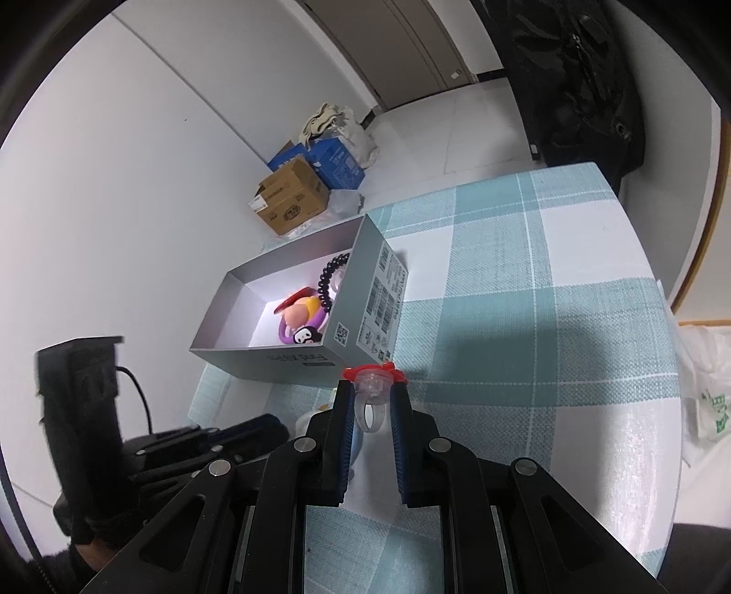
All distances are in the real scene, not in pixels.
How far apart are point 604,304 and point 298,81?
2.008 metres

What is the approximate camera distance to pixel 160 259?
2.567ft

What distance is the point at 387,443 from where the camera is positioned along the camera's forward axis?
150 millimetres

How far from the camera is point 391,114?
1865mm

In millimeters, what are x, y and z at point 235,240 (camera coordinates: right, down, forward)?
(-574, -319, 1051)

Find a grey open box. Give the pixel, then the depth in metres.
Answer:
[293, 361], 0.159 metres

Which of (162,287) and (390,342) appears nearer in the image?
(390,342)

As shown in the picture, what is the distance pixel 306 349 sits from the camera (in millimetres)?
138

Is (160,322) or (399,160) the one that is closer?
(160,322)

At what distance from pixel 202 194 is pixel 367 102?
6.000 ft

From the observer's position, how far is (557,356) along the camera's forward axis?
4.84 inches

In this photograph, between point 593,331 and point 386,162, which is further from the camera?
point 386,162

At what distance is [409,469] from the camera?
0.068 meters

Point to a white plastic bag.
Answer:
[704, 389]

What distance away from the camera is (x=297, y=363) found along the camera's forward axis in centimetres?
16.1

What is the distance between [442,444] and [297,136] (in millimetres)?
1708

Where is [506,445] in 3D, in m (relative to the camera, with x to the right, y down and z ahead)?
(0.065, 0.062, 0.116)

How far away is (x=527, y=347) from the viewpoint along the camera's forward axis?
0.136 m

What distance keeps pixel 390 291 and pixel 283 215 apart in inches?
41.09
